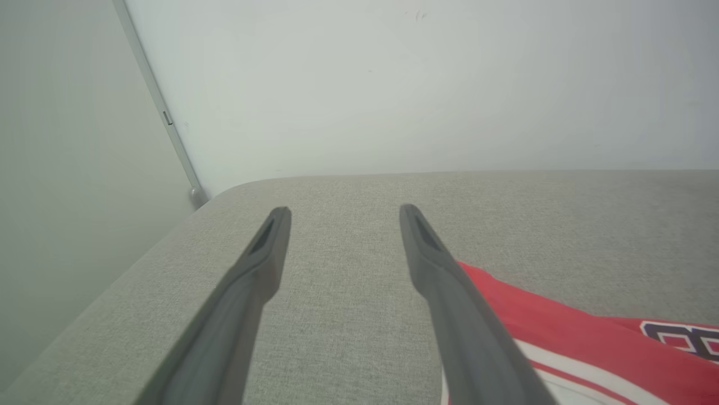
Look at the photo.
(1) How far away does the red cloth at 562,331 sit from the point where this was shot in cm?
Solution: 19.7 cm
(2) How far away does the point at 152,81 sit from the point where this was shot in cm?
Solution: 69.1 cm
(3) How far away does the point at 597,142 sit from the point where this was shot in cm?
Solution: 57.4 cm
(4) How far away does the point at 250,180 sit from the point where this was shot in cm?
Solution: 80.3 cm
